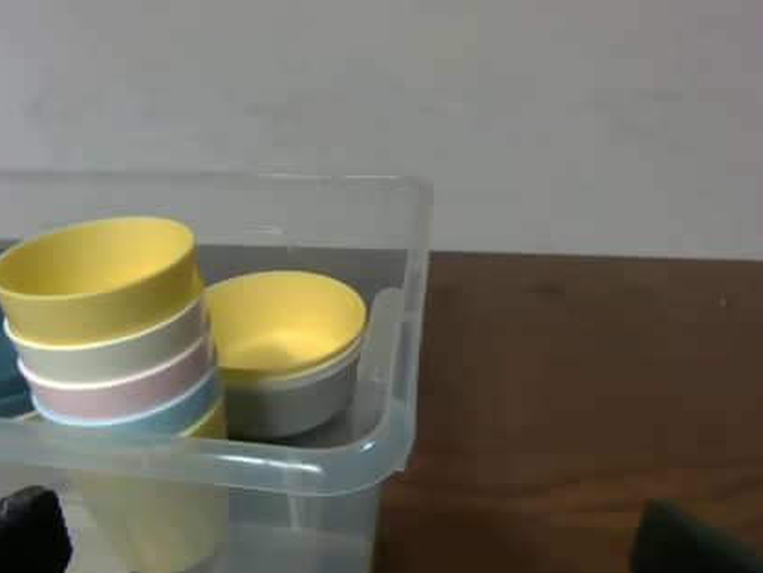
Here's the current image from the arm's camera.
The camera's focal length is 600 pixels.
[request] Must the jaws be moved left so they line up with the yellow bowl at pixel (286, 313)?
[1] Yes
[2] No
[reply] 1
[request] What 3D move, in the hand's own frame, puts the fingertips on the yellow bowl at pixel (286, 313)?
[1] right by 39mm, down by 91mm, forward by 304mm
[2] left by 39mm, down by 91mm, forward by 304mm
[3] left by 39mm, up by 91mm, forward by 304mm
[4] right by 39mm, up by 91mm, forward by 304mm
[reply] 2
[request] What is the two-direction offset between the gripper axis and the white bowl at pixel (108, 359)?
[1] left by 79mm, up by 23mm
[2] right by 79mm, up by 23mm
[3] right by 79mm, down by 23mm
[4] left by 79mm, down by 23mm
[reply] 4
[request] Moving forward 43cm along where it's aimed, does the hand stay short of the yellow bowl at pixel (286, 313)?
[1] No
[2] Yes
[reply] 1
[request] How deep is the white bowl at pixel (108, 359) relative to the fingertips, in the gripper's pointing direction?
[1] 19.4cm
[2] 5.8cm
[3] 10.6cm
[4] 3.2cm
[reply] 3
